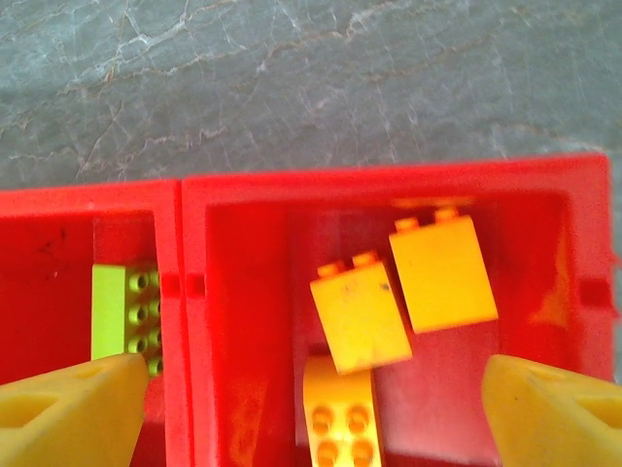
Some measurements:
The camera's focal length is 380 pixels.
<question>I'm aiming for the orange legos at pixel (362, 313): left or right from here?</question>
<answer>right</answer>
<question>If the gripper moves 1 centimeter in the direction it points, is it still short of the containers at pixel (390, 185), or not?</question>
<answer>yes</answer>
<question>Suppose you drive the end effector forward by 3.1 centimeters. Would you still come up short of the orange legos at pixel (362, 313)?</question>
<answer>yes</answer>
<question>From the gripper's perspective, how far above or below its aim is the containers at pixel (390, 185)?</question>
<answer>up: 3.7 centimeters</answer>
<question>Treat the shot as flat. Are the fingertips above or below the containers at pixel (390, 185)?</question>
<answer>below</answer>
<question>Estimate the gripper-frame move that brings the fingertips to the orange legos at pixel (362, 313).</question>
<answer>right: 1.8 centimeters, down: 2.4 centimeters, forward: 5.4 centimeters</answer>
